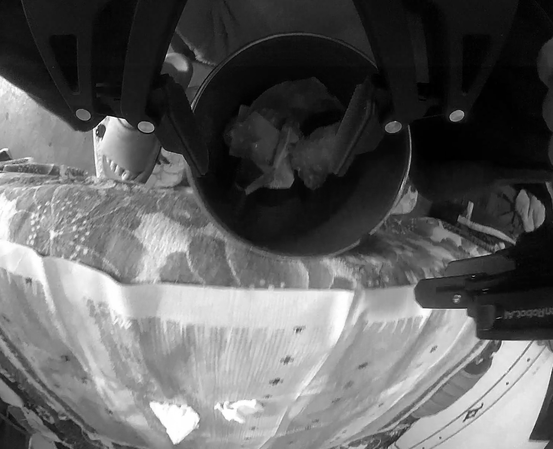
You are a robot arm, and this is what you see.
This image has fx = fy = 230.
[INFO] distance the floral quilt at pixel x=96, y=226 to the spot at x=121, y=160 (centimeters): 21.3
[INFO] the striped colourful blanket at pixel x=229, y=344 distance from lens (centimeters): 21.7
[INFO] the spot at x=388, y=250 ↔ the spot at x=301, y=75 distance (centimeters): 27.9
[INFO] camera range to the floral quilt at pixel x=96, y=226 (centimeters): 19.2
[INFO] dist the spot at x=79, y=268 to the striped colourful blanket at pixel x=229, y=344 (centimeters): 17.4
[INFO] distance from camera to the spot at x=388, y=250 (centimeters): 31.7
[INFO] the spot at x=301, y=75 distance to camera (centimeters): 27.0
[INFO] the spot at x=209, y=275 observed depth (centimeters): 20.5
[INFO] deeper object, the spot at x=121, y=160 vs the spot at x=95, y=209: spot at x=121, y=160
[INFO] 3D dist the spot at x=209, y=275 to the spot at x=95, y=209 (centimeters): 15.5
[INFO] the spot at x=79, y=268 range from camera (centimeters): 16.6
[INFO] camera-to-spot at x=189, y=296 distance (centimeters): 19.3
